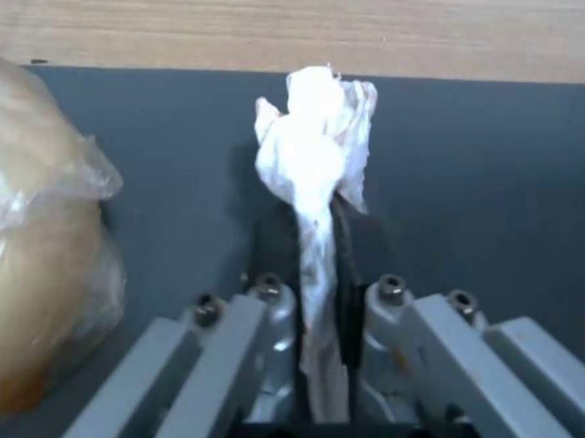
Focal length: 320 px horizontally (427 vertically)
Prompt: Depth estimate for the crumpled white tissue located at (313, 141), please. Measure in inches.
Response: 4.5 in

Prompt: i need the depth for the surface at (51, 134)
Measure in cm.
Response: 8.0 cm

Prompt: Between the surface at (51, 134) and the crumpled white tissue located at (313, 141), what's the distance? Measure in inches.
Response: 3.0 in

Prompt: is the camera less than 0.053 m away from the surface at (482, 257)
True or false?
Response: False

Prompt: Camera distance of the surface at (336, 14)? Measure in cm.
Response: 21.6 cm

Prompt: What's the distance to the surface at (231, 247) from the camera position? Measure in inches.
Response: 4.5 in

